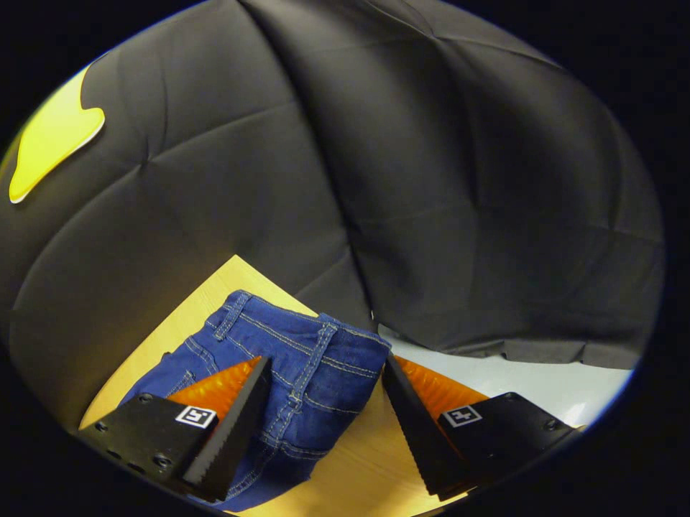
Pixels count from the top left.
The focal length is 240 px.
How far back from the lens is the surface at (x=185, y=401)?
64 mm
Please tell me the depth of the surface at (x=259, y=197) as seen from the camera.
322 mm
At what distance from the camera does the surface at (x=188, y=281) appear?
281 mm
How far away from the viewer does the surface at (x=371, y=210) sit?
408 mm
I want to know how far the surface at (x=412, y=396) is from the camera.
85 mm
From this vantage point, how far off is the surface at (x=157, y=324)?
253 mm
